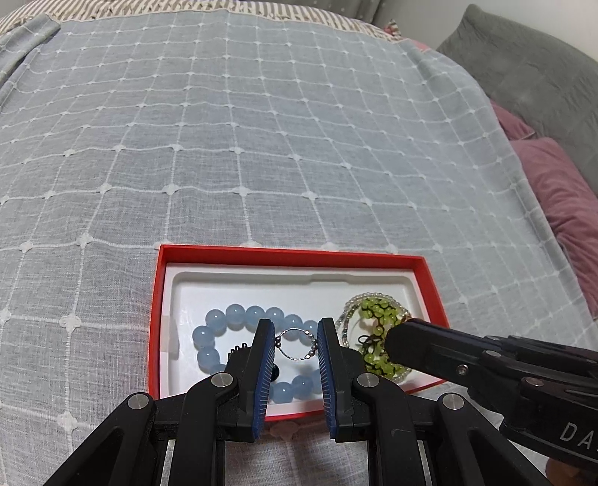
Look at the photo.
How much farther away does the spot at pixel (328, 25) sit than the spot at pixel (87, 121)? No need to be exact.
0.30 metres

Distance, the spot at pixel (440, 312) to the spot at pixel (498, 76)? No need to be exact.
1.29 metres

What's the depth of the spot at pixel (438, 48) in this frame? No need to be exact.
1.06 metres

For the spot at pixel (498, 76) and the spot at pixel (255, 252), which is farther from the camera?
the spot at pixel (498, 76)

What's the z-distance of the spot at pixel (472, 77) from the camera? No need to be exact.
0.54 metres

